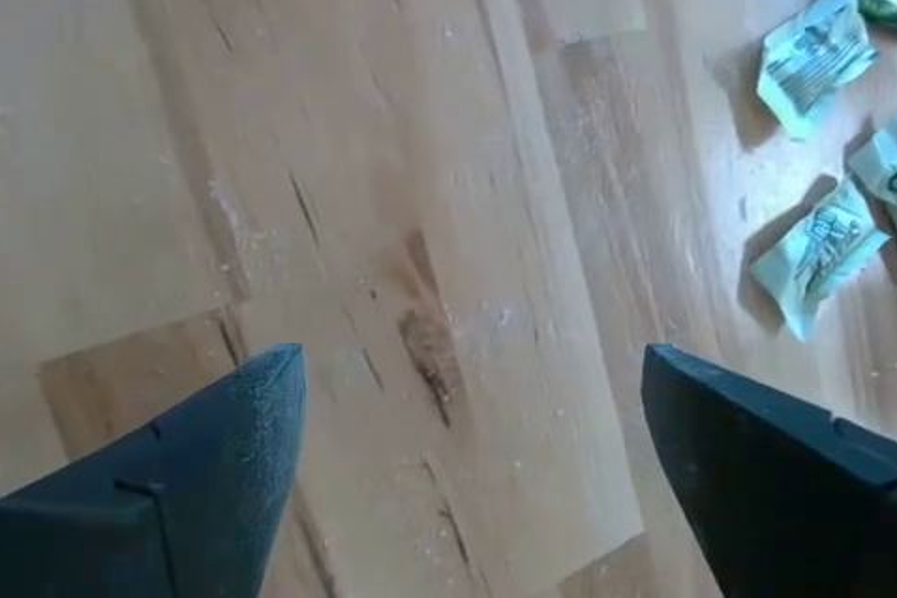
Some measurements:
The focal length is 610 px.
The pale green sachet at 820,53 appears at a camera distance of 21 cm.
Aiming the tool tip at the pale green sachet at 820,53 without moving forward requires 12 cm right and 5 cm up.
